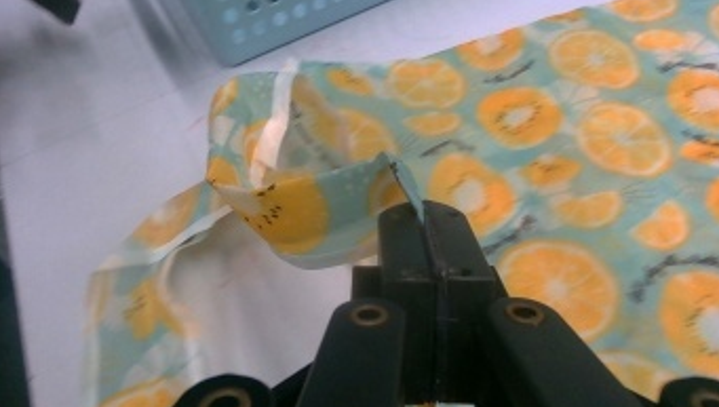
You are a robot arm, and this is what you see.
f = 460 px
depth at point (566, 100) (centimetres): 26.4
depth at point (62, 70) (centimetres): 34.1
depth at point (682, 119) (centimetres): 24.6
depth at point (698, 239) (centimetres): 20.8
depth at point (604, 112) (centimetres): 25.5
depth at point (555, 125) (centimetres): 25.5
